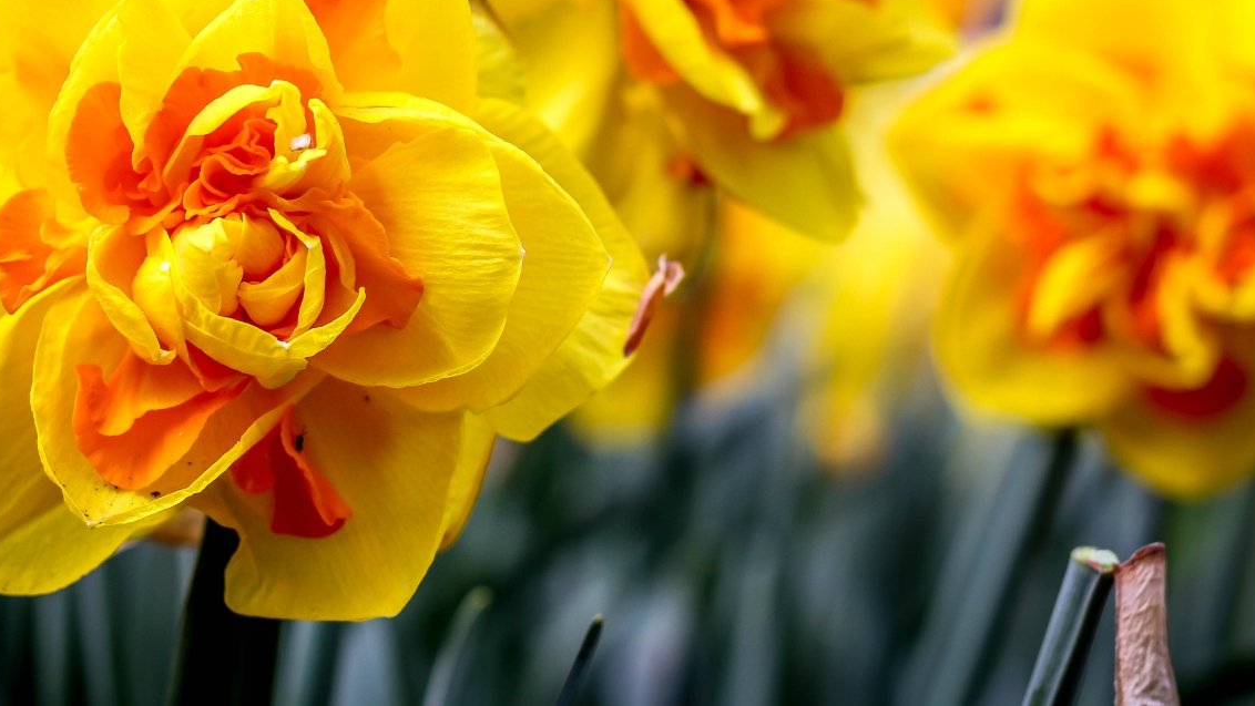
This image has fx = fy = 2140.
Is it the flower center at pixel (1166,256) or the orange ruffled center at pixel (208,268) that's closer to the camera?
the orange ruffled center
What is the distance between the camera and the yellow petal at pixel (605,304)?
25.7 centimetres
